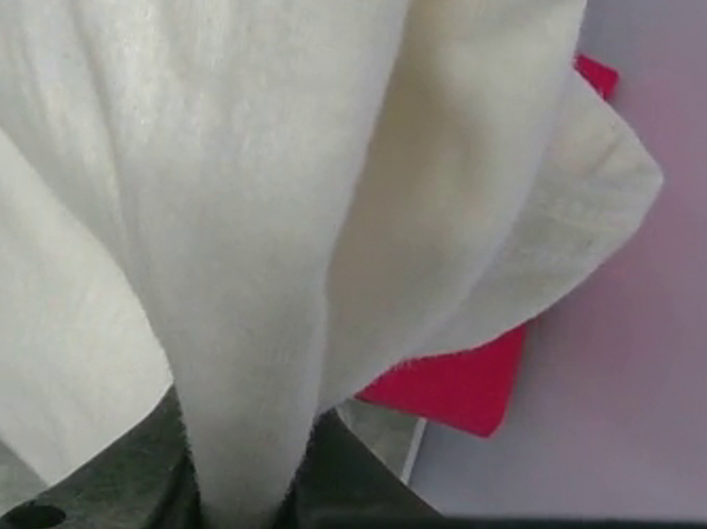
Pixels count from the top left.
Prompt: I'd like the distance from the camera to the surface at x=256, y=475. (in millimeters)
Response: 84 millimeters

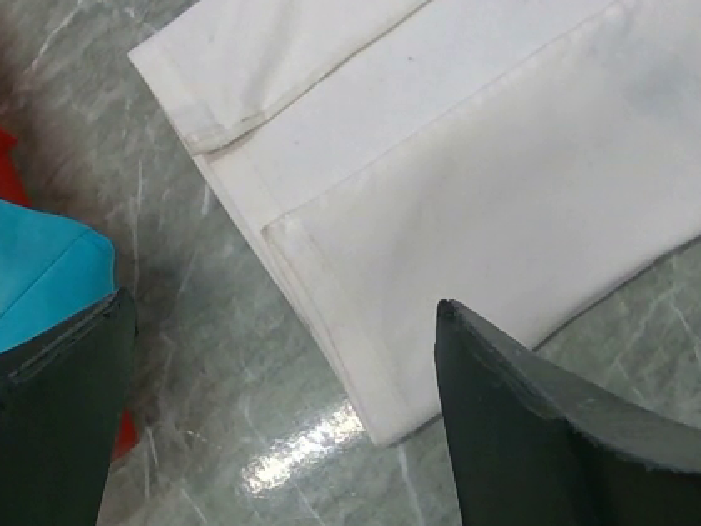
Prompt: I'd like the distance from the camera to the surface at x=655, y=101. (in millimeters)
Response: 306 millimeters

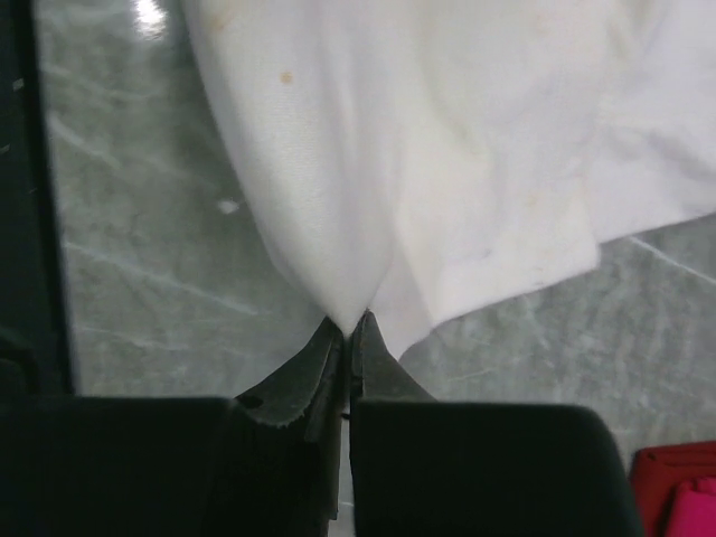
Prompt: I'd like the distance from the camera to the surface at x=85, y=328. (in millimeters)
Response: 211 millimeters

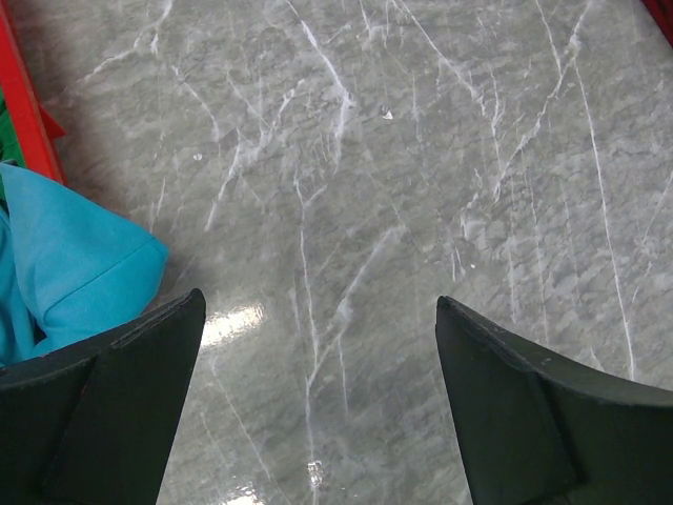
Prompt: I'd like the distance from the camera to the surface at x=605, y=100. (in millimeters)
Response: 421 millimeters

